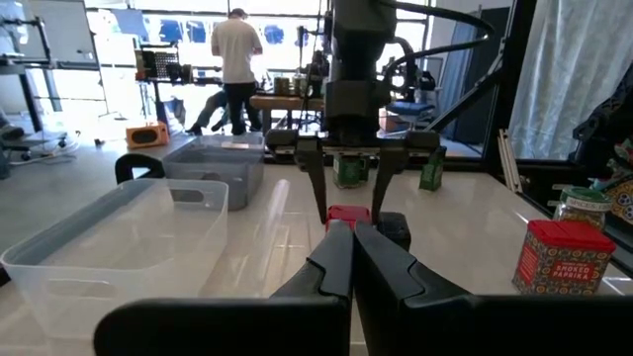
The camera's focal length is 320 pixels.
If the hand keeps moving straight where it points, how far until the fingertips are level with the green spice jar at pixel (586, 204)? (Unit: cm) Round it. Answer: Around 23 centimeters forward.
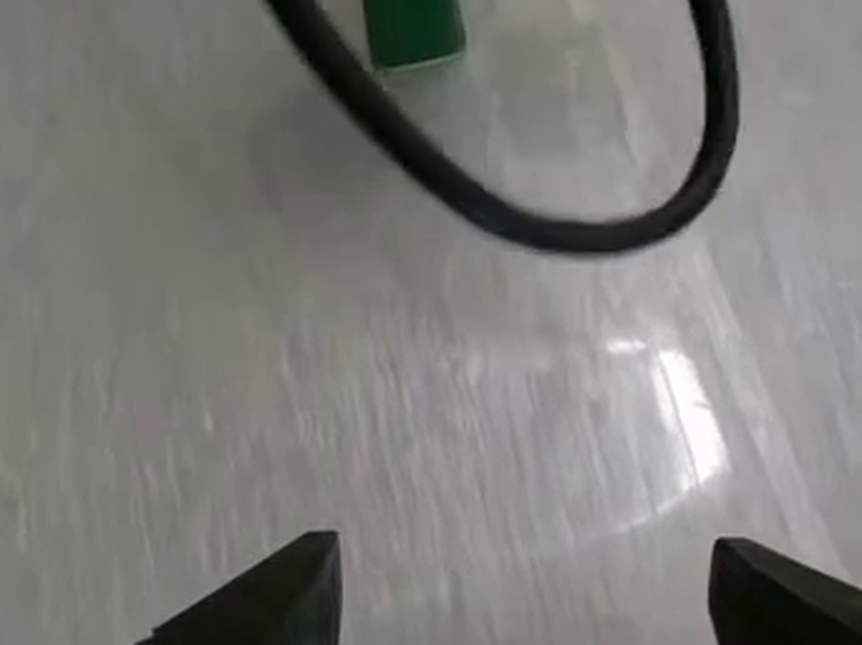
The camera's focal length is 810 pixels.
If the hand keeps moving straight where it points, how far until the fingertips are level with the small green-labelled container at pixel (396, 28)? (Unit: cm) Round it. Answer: Around 20 centimeters forward.
